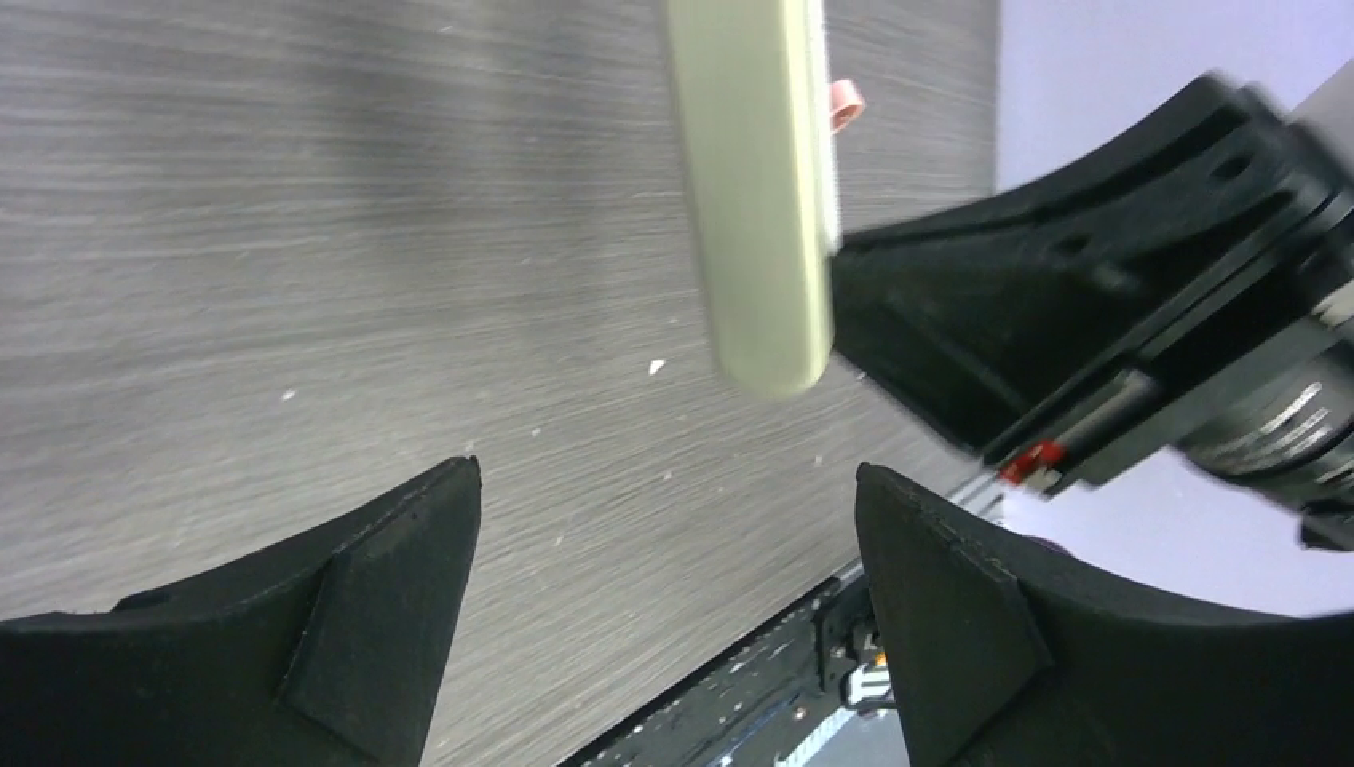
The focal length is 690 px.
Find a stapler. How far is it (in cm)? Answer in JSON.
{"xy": [759, 190], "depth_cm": 14.5}
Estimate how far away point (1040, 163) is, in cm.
70.3
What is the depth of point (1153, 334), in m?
0.155
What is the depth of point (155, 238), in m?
0.210
